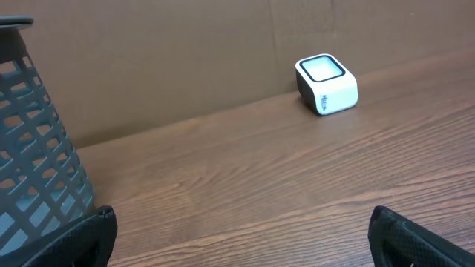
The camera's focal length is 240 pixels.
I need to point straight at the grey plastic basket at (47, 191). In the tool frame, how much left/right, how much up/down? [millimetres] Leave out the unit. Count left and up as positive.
214, -103

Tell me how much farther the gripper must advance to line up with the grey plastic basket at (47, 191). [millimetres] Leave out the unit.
140

